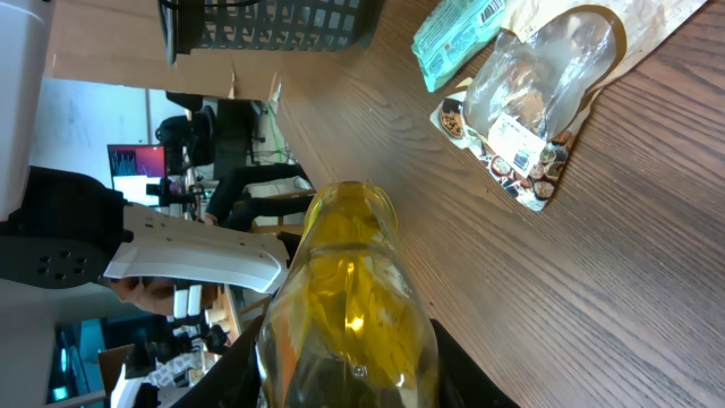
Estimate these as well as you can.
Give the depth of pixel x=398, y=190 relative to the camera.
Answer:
It's roughly 524 millimetres from the lens.
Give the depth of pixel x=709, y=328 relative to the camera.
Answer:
It's roughly 233 millimetres from the lens.
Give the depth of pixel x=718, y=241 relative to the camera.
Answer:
It's roughly 227 millimetres from the lens.
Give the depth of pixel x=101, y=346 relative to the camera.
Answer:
It's roughly 4307 millimetres from the lens.
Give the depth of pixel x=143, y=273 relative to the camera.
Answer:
It's roughly 382 millimetres from the lens.
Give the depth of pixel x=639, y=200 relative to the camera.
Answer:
It's roughly 263 millimetres from the lens.
